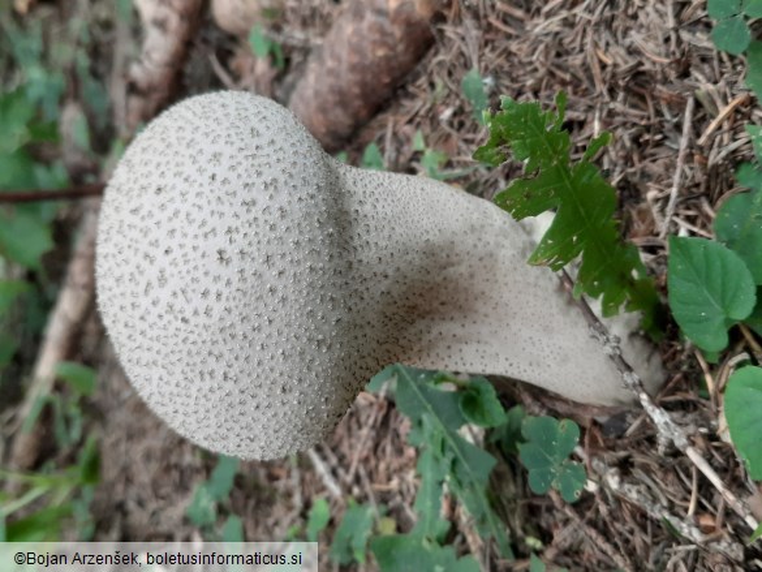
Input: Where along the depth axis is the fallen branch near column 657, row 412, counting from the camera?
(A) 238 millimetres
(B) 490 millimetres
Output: A
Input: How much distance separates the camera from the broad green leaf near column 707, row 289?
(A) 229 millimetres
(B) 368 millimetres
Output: A
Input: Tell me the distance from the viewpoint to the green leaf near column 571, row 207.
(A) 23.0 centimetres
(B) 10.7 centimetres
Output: A
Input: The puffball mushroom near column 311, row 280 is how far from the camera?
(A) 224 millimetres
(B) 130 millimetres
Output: A
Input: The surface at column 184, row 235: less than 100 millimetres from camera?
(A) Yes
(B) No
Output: B
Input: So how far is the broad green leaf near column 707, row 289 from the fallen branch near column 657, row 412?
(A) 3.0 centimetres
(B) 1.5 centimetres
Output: A
